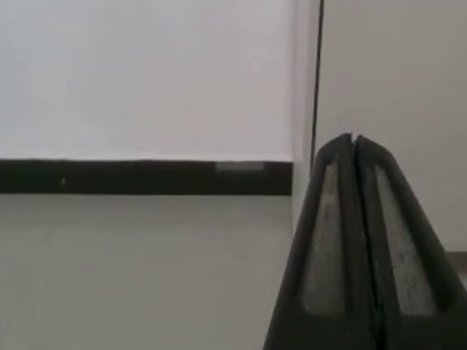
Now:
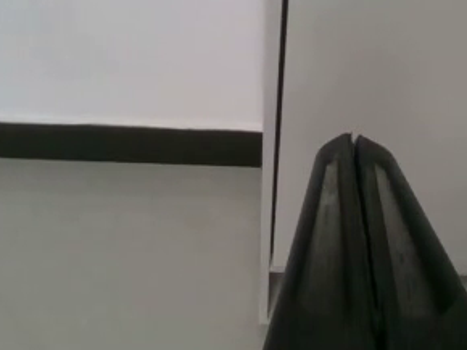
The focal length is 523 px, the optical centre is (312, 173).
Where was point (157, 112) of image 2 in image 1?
[203, 146]
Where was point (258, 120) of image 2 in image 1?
[287, 151]
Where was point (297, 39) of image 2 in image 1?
[333, 44]
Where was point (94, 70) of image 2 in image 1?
[155, 112]
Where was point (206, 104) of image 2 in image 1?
[244, 137]
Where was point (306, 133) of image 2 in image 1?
[339, 117]
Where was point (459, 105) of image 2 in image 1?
[447, 91]
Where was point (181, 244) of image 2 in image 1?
[226, 254]
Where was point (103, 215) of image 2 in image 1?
[159, 234]
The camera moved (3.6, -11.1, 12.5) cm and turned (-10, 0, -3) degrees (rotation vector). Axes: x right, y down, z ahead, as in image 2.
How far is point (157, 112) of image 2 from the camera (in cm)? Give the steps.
Same point in image 1: (203, 146)
Lens distortion: small
Corrected for the turn = (203, 146) rotated by (10, 0, 3) degrees = (204, 47)
Parallax in y = 47 − 112 = -65 px
Pixels from centre = 47 − 173 = -126 px
Depth = (focal length × move down − pixels from centre × move ahead) ÷ parallax = (523 × (-11.1) − (-126) × 12.5) ÷ (-65) = (-5805.3 − (-1575)) ÷ (-65) = -4230.3 ÷ (-65) = 65.1 cm
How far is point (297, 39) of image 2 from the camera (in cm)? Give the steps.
Same point in image 1: (333, 44)
Lens distortion: small
Corrected for the turn = (333, 44) rotated by (10, 0, 3) degrees = (344, -57)
Parallax in y = -57 − 39 = -96 px
Pixels from centre = -57 − 173 = -230 px
Depth = (focal length × move down − pixels from centre × move ahead) ÷ parallax = (523 × (-11.1) − (-230) × 12.5) ÷ (-96) = (-5805.3 − (-2875)) ÷ (-96) = -2930.3 ÷ (-96) = 30.5 cm
